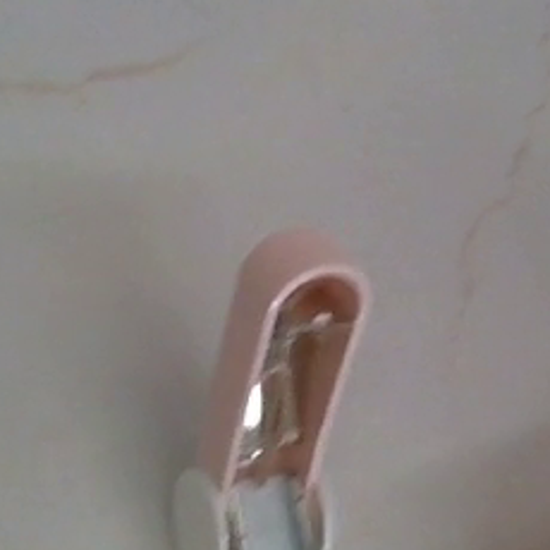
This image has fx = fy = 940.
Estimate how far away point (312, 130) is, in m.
0.276
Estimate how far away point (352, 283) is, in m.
0.178
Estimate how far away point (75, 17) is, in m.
0.251
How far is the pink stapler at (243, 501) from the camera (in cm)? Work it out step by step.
Real size ≈ 3.3 cm
Opposite edges: (175, 497), (327, 508)
Size in pixels = √((327 - 175)² + (508 - 497)²) = 152 px
Depth = focal length · real size / size in pixels = 940 · 3.3 / 152 = 20.4 cm
